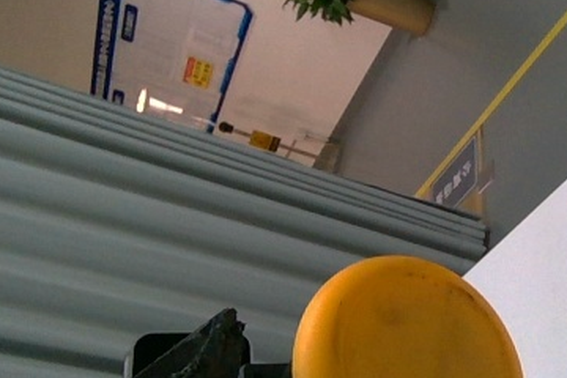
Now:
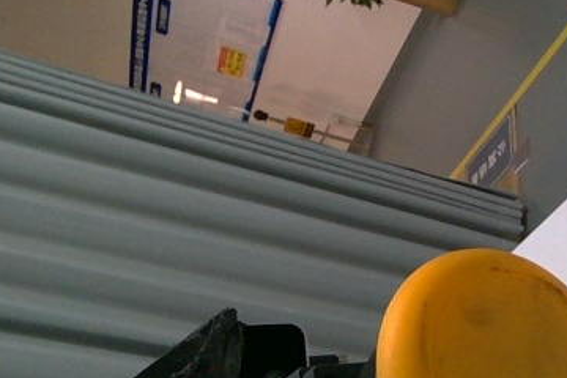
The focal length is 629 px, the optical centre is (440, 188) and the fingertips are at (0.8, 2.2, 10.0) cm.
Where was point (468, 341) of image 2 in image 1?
[379, 338]
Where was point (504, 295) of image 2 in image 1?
[418, 298]
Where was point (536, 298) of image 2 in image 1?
[447, 302]
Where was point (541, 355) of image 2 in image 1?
[448, 353]
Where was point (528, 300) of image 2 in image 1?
[440, 303]
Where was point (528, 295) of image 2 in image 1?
[440, 299]
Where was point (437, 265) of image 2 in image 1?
[356, 269]
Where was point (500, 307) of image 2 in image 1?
[412, 309]
